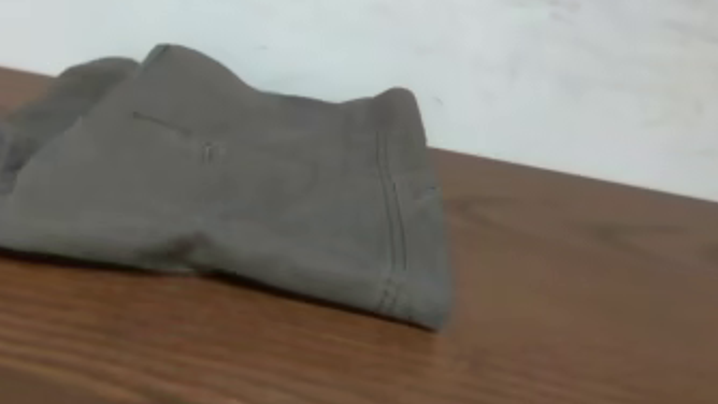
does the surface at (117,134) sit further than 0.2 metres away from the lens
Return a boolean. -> true
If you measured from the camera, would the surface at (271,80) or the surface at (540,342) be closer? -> surface at (540,342)
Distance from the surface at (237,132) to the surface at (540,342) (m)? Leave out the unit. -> 0.259
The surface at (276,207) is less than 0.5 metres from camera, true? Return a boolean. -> true
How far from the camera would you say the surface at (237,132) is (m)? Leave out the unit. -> 0.511
